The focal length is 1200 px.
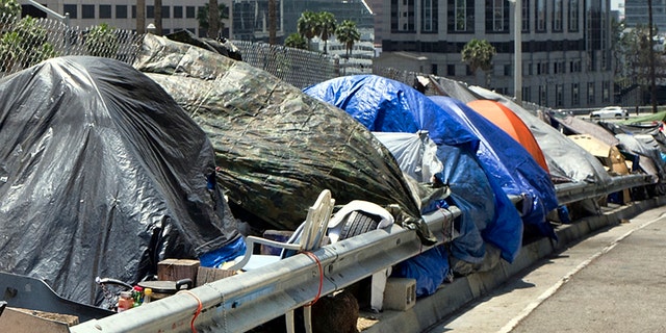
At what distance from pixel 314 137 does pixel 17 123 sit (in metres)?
2.58

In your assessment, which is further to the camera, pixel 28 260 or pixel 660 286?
pixel 660 286

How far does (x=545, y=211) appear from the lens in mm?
13297

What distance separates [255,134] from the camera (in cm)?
930

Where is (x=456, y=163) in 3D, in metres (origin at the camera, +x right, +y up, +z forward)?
(1.14, 0.02, 11.13)

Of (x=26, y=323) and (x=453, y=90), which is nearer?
(x=26, y=323)

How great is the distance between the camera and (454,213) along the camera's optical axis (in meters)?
10.3

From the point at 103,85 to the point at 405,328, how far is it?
9.35 feet

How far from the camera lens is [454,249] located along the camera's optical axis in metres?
10.5

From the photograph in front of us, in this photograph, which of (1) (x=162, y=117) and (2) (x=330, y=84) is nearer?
(1) (x=162, y=117)

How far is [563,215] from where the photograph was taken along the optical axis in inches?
625

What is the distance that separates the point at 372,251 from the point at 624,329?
2125 millimetres

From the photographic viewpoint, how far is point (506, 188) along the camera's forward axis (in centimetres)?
1266

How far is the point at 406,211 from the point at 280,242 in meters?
2.01

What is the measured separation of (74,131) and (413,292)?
119 inches

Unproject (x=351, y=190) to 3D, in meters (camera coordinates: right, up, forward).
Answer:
(0.14, -0.19, 9.18)

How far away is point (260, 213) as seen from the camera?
8773 mm

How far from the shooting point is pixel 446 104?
1335 centimetres

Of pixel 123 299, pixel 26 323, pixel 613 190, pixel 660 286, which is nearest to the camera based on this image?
pixel 26 323

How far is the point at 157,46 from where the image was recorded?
10.2 m

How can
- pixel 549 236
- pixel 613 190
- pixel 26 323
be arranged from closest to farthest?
pixel 26 323
pixel 549 236
pixel 613 190

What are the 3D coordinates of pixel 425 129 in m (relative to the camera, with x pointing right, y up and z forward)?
(0.88, 0.35, 11.47)

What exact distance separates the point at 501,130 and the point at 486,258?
3.02m
